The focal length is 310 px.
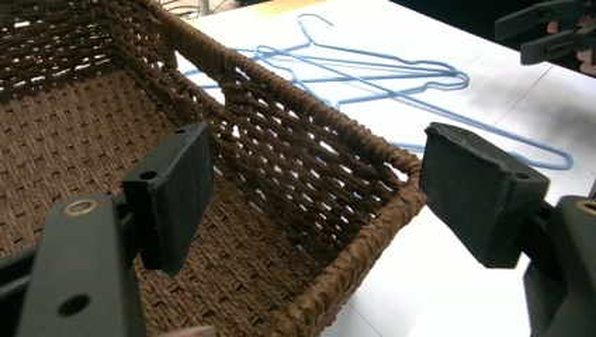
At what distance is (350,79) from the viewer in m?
0.41

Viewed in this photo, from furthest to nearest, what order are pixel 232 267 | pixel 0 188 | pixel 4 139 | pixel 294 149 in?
pixel 4 139 > pixel 0 188 > pixel 232 267 > pixel 294 149

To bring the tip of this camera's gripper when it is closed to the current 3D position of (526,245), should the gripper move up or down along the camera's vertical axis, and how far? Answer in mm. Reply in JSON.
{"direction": "down", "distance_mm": 24}

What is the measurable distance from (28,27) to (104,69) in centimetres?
7.1

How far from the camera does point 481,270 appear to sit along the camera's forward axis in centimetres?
23.4

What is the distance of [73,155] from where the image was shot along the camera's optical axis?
26.3 cm

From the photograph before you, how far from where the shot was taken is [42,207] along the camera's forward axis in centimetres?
22.6

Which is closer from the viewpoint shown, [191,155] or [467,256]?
[191,155]

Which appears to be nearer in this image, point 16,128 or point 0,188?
point 0,188

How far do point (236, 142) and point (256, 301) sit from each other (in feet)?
0.37

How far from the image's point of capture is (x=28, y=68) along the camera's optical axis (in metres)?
0.31

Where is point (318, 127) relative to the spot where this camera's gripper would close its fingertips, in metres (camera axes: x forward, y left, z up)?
(0.055, -0.006, 0.018)

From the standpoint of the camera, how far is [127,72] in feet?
1.14

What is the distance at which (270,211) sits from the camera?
0.782ft

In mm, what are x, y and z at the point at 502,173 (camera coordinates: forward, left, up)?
(75, -51, -1)

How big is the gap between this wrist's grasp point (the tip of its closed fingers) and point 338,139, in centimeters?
5.1

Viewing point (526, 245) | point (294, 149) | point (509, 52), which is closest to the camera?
point (526, 245)

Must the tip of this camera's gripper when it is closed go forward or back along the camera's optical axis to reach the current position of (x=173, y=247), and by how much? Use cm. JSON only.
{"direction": "back", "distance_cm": 2.8}

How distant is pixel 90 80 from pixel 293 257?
30.2 centimetres

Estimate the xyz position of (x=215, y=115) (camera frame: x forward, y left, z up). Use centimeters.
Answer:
(23.5, 6.3, 4.1)

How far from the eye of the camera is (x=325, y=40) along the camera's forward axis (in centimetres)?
48.2

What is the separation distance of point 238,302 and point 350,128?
132mm

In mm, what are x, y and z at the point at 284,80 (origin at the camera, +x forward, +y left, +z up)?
(172, 8, 50)

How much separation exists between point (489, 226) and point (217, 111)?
19.9 cm

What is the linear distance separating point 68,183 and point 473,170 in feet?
0.93

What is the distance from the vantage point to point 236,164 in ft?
0.80

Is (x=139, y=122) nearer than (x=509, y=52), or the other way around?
(x=139, y=122)
